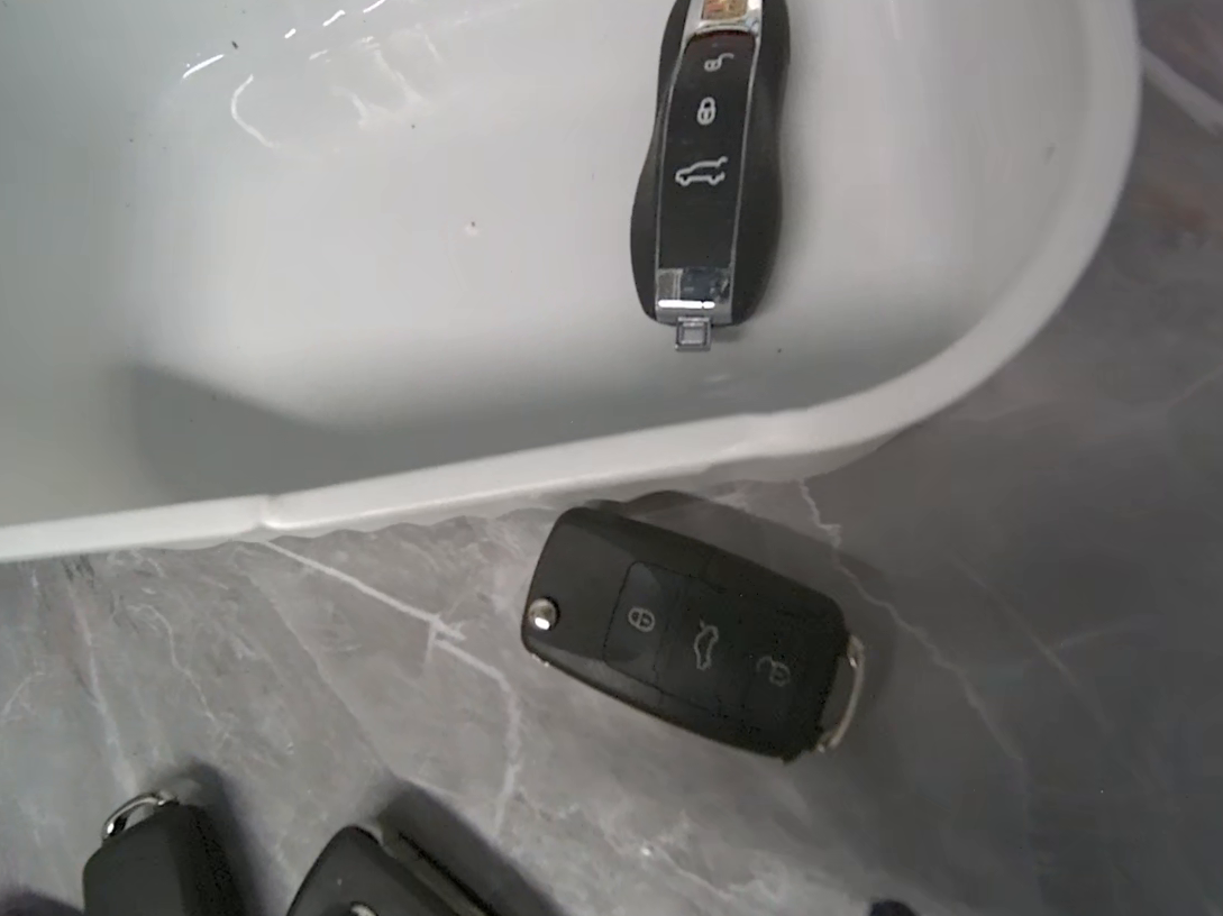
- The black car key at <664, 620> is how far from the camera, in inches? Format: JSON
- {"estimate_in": 5.9}
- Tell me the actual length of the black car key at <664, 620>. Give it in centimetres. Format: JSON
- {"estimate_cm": 7.0}
